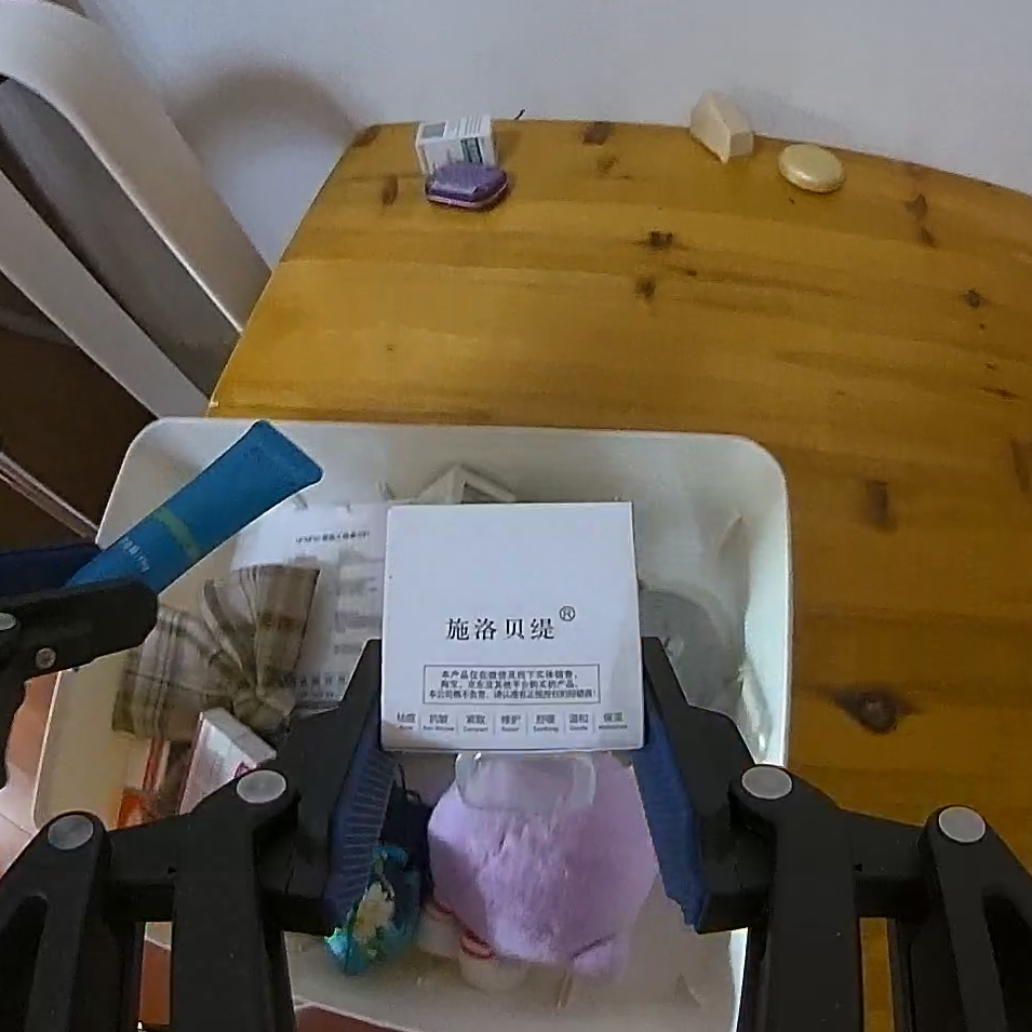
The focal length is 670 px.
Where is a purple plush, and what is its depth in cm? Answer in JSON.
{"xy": [535, 858], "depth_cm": 20.7}
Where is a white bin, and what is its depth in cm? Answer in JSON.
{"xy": [762, 480], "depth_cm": 25.8}
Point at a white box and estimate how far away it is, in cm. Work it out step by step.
Pixel: (508, 626)
Opposite edges: (382, 630), (640, 627)
Size in the image = √((640 − 382)² + (630 − 627)²) = 258 px
Actual size ≈ 4.2 cm
Distance from the camera = focal length × actual size ÷ size in the image = 670 × 4.2 ÷ 258 = 10.9 cm
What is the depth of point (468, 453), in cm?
29.3
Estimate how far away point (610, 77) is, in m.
0.470
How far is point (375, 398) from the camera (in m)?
0.399
